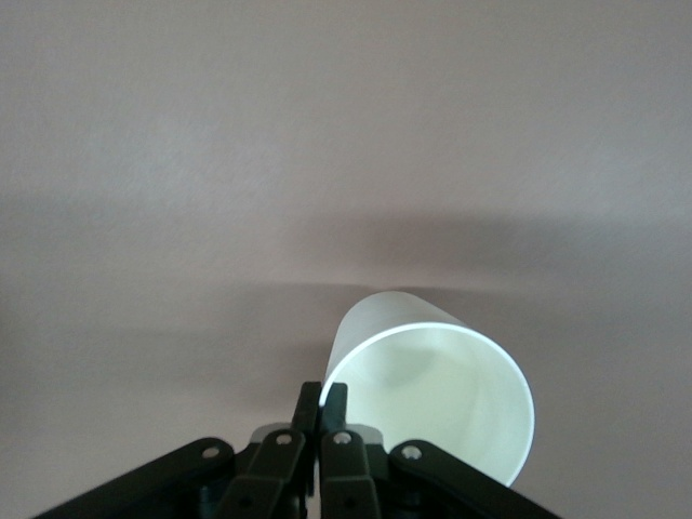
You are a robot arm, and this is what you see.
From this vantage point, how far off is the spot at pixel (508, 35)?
~22.2 centimetres.

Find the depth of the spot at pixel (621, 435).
~25.4 centimetres.

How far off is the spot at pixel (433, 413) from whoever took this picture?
~20.3 centimetres.

